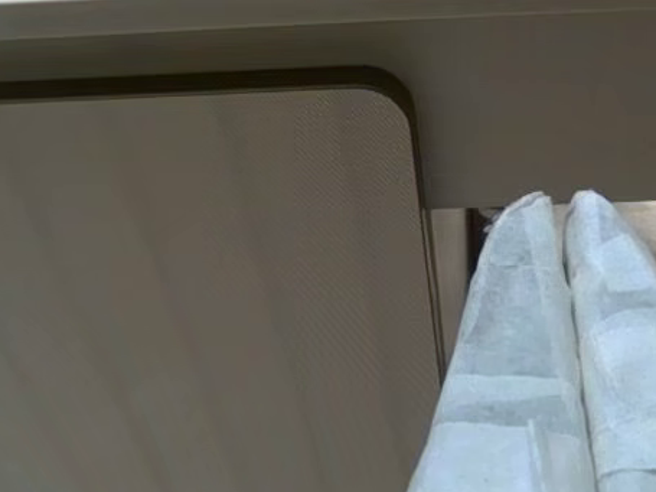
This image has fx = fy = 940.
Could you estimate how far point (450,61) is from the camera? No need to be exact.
Around 34 centimeters.
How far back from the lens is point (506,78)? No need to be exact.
Around 35 centimeters.
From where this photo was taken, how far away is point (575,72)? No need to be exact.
Around 34 centimeters.
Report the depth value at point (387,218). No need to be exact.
Around 38 centimeters.
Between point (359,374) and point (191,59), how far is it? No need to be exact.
Around 17 centimeters.
